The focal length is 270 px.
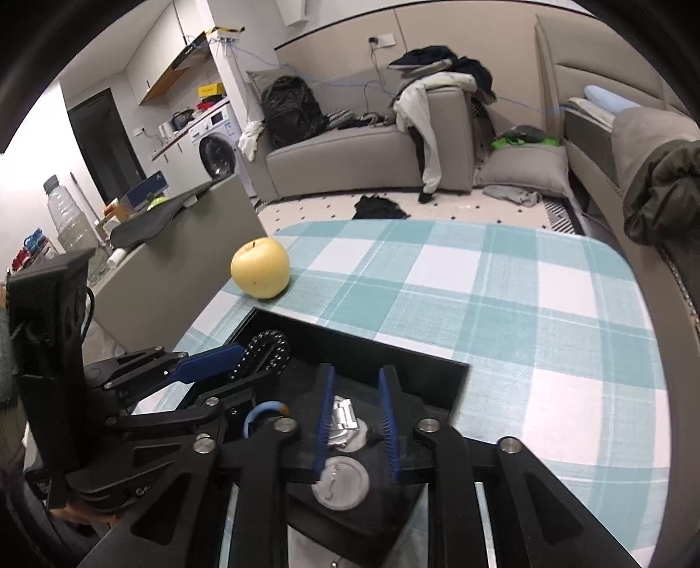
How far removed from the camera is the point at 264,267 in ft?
0.972

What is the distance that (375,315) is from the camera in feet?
0.907

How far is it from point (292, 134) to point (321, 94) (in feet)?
1.482

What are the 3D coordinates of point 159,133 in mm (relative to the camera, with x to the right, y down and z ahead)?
(-2409, -2055, 2098)

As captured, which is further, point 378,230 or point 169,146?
point 169,146

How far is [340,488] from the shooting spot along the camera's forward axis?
6.21 inches

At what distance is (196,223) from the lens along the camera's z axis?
375mm

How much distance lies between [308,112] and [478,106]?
101.9 cm

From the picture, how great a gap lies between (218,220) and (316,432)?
0.444 m

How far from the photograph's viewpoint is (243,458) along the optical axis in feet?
0.212

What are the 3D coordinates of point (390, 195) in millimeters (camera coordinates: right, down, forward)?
(165, -542, 1278)

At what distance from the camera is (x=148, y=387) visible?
0.133 meters

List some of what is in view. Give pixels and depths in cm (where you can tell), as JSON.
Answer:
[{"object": "metal watch band", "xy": [344, 415]}, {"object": "round silver disc", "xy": [340, 483], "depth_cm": 16.1}]

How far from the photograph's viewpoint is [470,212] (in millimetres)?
1022

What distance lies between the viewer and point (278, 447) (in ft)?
0.223

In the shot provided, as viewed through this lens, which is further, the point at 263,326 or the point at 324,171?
the point at 324,171

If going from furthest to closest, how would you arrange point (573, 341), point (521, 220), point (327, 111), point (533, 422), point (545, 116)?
point (327, 111), point (545, 116), point (521, 220), point (573, 341), point (533, 422)

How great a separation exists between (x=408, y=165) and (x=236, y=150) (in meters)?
1.358
